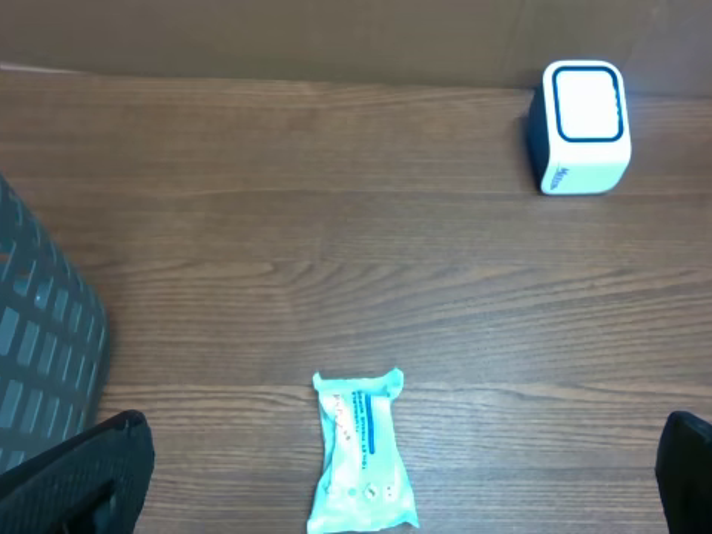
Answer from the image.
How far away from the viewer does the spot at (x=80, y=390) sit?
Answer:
0.376 metres
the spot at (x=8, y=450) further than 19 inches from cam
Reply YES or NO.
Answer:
NO
